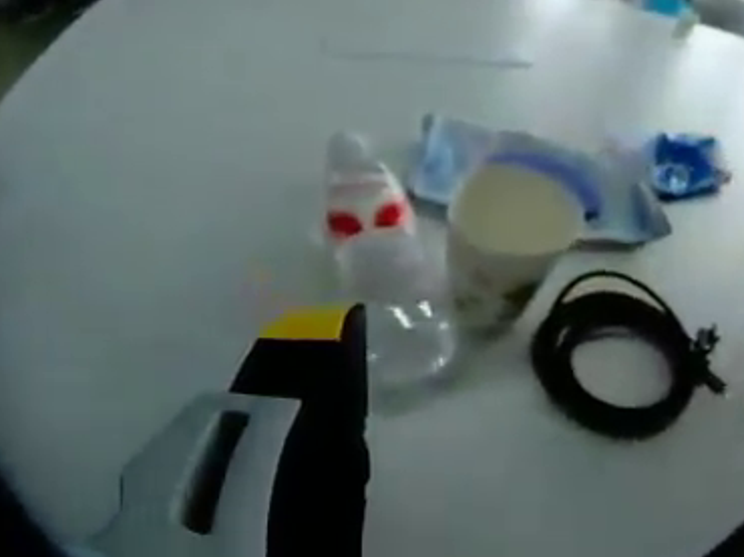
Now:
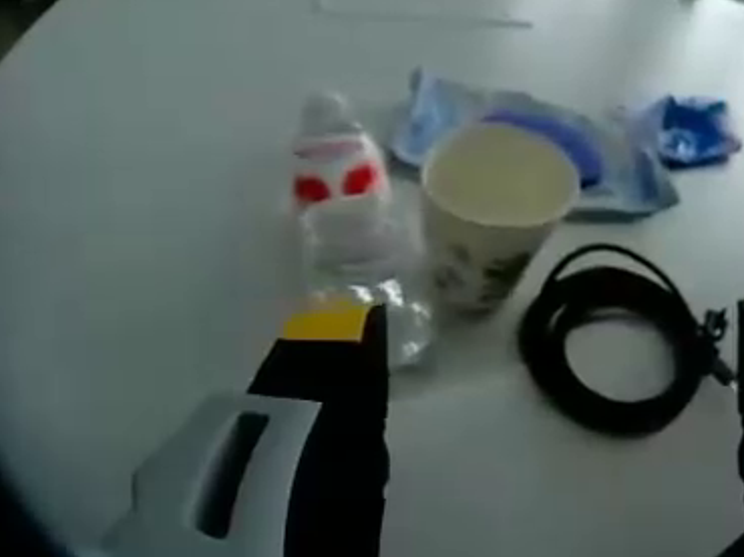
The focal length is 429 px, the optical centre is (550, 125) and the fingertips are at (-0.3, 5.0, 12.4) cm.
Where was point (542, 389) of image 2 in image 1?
[552, 397]
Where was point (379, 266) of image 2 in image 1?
[408, 290]
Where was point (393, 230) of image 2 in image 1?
[418, 258]
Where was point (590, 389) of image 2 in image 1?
[594, 397]
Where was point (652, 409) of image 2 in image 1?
[651, 414]
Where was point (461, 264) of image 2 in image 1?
[483, 288]
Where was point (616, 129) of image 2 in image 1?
[612, 165]
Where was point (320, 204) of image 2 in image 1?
[354, 236]
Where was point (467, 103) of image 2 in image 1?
[476, 143]
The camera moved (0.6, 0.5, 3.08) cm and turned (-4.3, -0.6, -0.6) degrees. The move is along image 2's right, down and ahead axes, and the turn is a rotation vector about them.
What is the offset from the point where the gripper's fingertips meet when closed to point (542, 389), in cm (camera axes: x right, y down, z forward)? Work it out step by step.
Same point in image 1: (552, 397)
Lens distortion: too large to triangulate
Depth by eye ~ 18.3 cm
Right of the camera ~ -0.4 cm
Down from the camera ~ 13.0 cm
Offset = (right, down, depth) - fingertips = (-0.4, 13.0, 18.3) - (-0.3, 5.0, 12.4) = (-0.1, 8.0, 5.9) cm
Would the fingertips close on that exact spot? no
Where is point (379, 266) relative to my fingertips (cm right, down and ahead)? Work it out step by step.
Same point in image 1: (408, 290)
Lens distortion: too large to triangulate
Depth by eye ~ 17.2 cm
Right of the camera ~ -7.6 cm
Down from the camera ~ 6.2 cm
Offset = (right, down, depth) - fingertips = (-7.6, 6.2, 17.2) - (-0.3, 5.0, 12.4) = (-7.3, 1.2, 4.8) cm
Would the fingertips close on that exact spot? no
